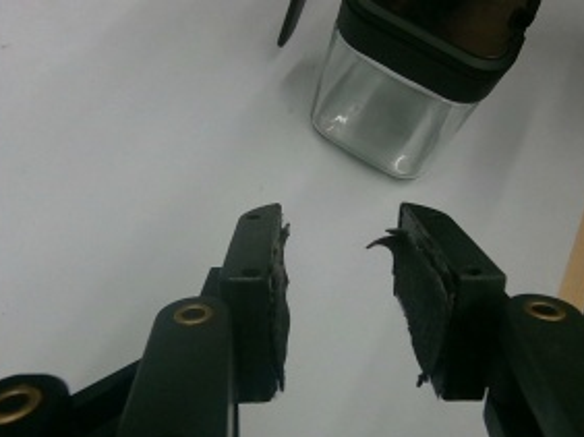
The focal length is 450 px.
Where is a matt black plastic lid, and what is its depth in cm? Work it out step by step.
Location: (446, 42)
Edges: (359, 51), (518, 51)
Apparent size = 518 - 359 = 159 px
Physical size ~ 6.2 cm
Depth = focal length * physical size / apparent size = 450 * 6.2 / 159 = 17.5 cm
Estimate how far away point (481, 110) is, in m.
0.281
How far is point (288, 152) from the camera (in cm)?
24.1
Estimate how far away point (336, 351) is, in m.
0.203
